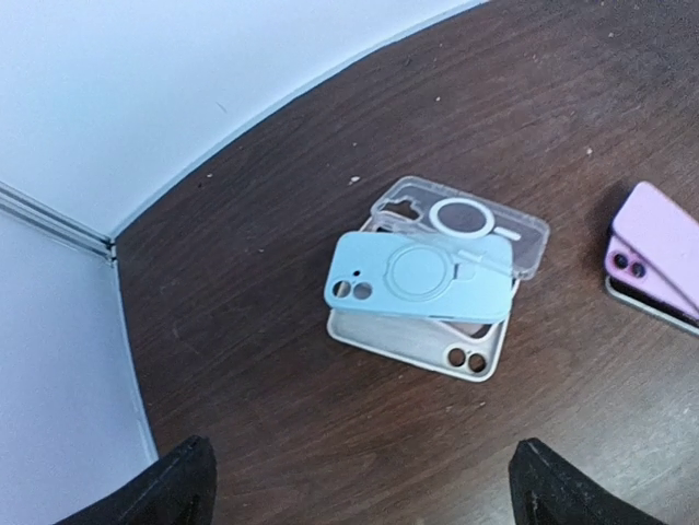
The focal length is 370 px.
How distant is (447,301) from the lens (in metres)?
0.273

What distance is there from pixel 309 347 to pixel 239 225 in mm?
173

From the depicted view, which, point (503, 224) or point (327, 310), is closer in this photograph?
point (503, 224)

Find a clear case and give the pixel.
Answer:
(470,224)

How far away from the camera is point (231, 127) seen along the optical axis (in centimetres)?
48.7

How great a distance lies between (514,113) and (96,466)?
2.050 ft

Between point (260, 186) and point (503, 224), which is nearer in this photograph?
point (503, 224)

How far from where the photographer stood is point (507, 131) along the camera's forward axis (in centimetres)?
34.9

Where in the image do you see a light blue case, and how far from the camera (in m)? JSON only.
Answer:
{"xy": [420, 277], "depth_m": 0.289}

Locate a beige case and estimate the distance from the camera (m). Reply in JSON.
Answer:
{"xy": [420, 345], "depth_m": 0.304}

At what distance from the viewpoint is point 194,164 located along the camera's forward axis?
0.492m

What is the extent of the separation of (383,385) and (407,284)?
3.64 inches

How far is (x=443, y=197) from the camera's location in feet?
1.080

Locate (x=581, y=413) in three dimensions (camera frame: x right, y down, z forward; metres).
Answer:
(0.190, 0.123, 0.243)

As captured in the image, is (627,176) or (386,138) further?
(386,138)

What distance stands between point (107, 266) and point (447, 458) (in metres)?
0.569

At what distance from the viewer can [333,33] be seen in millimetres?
433

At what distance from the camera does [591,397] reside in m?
0.245

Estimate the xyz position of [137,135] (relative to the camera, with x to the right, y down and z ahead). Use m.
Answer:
(-0.290, -0.175, 0.427)

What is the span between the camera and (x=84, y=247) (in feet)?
1.653
